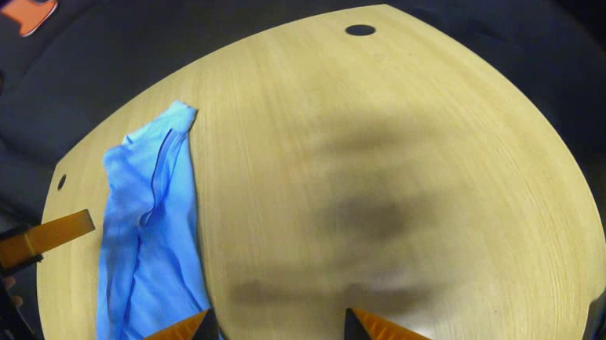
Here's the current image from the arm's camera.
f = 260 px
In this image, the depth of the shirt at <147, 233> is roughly 10.2 inches.
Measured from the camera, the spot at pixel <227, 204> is 10.2 inches away.
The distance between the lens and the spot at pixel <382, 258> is 7.4 inches.
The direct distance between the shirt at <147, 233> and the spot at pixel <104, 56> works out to 18.4 inches.
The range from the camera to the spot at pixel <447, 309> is 5.9 inches.
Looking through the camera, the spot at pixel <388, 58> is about 12.6 inches away.
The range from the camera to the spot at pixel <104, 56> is 14.5 inches.
